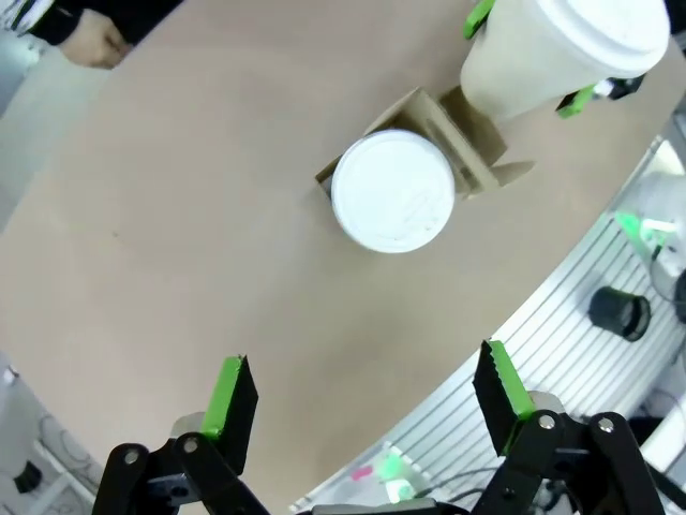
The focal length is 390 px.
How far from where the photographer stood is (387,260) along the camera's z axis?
0.459 metres

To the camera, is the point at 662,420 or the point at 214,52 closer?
the point at 214,52

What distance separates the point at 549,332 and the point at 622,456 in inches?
25.14

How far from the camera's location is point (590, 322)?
2.065 feet

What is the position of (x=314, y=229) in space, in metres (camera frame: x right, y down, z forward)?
(-0.033, -0.040, 0.452)

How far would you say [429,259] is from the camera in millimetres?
460

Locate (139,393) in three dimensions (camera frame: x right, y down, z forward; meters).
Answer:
(-0.281, 0.180, 0.468)

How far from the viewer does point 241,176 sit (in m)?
0.443

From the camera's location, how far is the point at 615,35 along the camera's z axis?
137mm

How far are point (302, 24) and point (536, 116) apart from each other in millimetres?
323

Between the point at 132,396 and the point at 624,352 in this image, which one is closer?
the point at 132,396

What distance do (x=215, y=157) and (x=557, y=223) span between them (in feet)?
1.460

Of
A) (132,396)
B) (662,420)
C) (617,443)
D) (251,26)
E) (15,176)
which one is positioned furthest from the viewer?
(15,176)

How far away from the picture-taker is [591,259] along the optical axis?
624mm

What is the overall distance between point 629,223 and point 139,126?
0.860m

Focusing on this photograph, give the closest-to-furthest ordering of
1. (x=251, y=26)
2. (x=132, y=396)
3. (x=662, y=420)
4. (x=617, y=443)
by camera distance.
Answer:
1. (x=617, y=443)
2. (x=251, y=26)
3. (x=132, y=396)
4. (x=662, y=420)

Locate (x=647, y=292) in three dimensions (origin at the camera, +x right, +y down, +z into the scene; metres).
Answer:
(0.632, 0.060, 0.629)

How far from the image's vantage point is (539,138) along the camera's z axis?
44.7 cm

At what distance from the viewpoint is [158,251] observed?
44.9 cm

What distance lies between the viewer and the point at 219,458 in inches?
3.35

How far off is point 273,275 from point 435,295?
7.76 inches

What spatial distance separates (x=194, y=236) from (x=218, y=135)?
4.94 inches

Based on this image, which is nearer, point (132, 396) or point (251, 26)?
point (251, 26)
